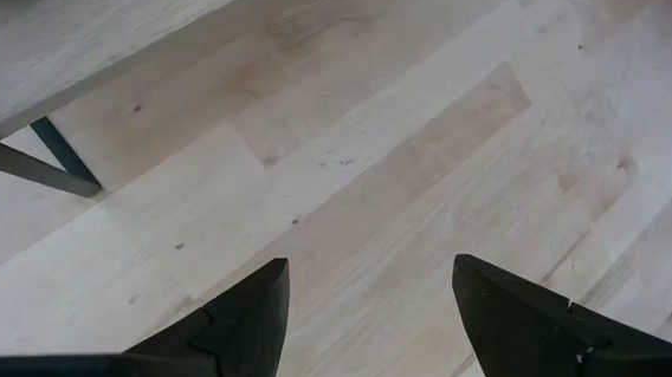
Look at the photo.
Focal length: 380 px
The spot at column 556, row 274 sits 368 millimetres from the camera.
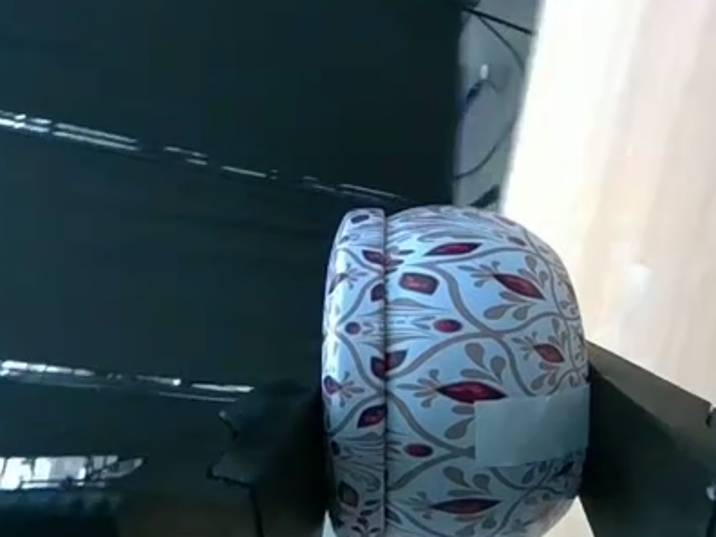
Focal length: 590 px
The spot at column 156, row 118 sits 982 millimetres from the camera.
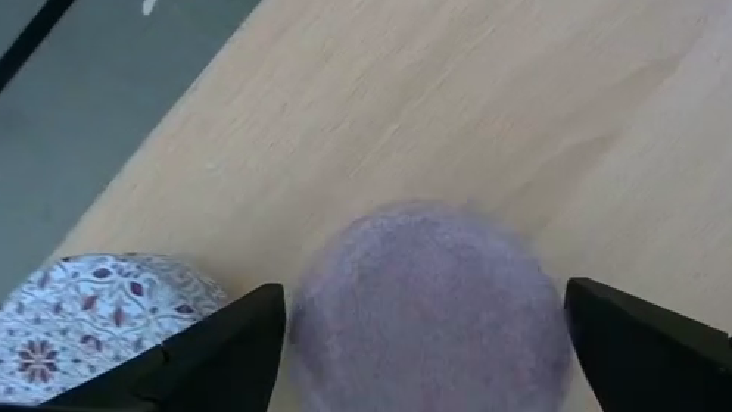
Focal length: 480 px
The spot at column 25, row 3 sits 1302 millimetres from the camera.
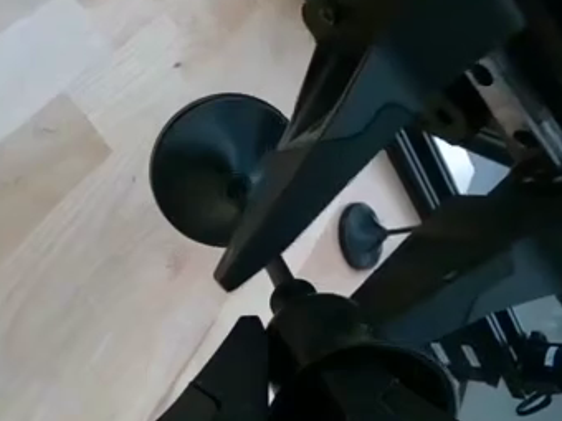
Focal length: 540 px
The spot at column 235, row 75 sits 445 millimetres from the camera.
